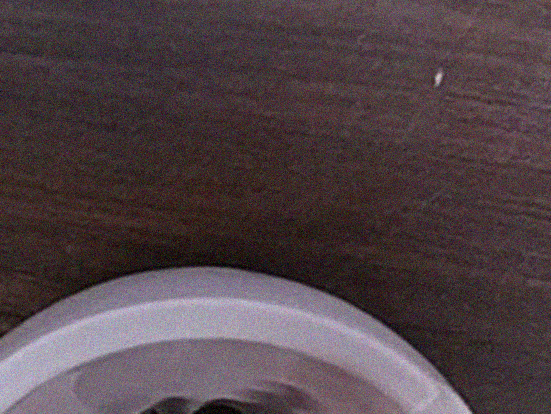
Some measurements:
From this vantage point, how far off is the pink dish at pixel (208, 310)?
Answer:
Somewhere near 14.1cm.
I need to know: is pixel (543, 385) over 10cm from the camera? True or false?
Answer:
true
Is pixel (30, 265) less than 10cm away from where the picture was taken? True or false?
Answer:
false
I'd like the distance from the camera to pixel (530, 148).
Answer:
That's 21.7cm.
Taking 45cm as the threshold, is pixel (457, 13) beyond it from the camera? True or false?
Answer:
false
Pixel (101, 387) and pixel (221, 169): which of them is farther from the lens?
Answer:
Pixel (221, 169).
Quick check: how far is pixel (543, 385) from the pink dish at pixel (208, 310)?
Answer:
Roughly 11.5cm in a straight line.
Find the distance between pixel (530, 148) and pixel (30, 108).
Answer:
15.5cm
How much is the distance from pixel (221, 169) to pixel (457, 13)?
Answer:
About 9.6cm apart.
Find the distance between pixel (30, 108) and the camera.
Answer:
That's 19.9cm.
